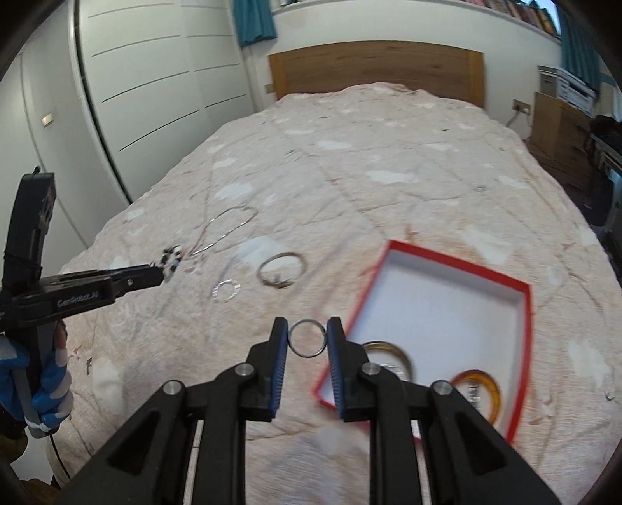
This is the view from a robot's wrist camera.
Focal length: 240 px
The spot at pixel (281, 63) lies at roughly 53 inches from the camera.
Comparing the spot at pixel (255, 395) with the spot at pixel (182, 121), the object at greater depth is the spot at pixel (182, 121).
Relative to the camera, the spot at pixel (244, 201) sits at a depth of 19 inches.
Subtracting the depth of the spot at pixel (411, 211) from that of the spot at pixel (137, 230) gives 4 inches.
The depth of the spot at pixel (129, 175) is 36 inches.
